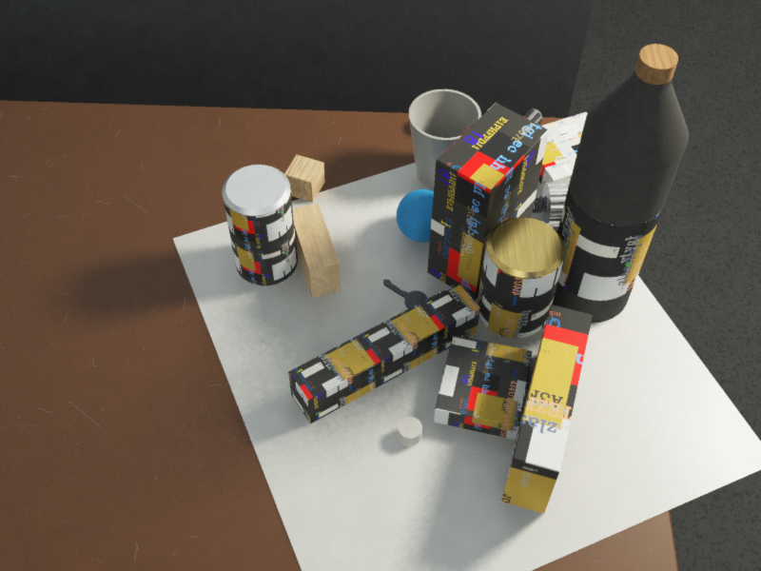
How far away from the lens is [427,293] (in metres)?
0.994

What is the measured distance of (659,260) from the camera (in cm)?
179.1

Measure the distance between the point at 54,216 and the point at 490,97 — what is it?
71.7 centimetres

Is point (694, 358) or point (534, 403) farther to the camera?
point (694, 358)

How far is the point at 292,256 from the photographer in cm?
98.3

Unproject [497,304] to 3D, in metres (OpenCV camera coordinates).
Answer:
(0.113, 0.018, 0.922)

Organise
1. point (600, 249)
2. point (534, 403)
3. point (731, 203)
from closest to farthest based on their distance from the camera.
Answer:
point (534, 403) < point (600, 249) < point (731, 203)

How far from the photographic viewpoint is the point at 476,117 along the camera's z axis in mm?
1031

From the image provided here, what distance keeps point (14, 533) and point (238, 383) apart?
23.9cm

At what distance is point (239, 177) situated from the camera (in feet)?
3.031

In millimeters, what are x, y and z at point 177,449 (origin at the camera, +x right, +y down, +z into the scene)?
(-190, 153, 886)

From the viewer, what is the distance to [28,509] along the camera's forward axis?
0.850 meters

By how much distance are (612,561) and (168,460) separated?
1.343 ft

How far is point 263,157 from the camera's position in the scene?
1.109 meters

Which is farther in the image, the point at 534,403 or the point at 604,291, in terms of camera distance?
the point at 604,291

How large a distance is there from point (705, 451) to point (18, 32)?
1.126 m

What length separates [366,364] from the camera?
88.8 centimetres

